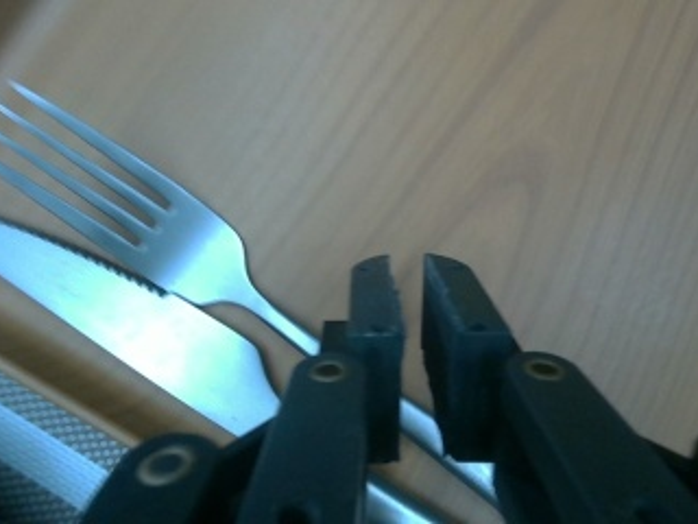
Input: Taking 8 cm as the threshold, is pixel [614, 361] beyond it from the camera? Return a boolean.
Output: true
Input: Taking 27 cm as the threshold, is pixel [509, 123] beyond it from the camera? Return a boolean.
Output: false
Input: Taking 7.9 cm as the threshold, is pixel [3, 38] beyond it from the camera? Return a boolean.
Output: true
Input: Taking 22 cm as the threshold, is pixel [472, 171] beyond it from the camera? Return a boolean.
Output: false
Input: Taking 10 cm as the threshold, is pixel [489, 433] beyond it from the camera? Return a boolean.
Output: false
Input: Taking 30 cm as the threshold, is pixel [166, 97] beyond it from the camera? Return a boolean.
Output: false
